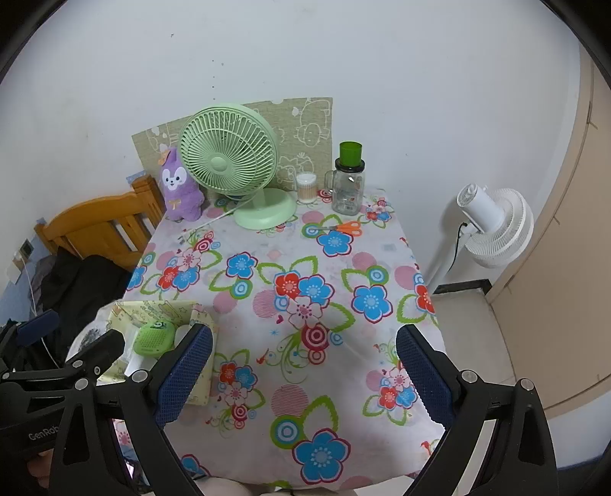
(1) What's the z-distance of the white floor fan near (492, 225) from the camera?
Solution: Approximately 54.7 cm.
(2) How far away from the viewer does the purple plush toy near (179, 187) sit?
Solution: Approximately 56.3 cm.
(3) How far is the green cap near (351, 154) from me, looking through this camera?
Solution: Approximately 48.2 cm.
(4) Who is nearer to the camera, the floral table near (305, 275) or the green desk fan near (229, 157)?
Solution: The green desk fan.
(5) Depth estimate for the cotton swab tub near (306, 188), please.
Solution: Approximately 61.1 cm.
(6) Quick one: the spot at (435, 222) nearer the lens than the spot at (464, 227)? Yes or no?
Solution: No.
